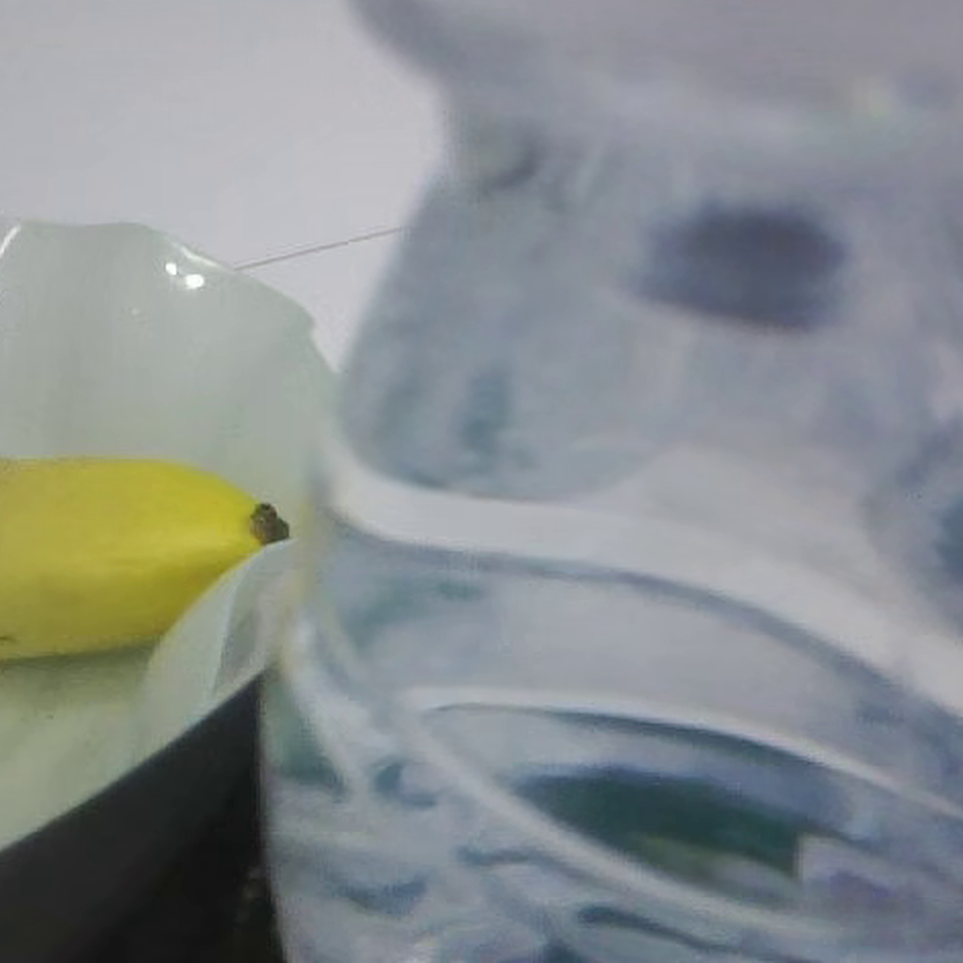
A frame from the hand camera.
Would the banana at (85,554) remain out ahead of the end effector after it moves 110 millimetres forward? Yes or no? No.
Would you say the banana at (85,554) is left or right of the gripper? left
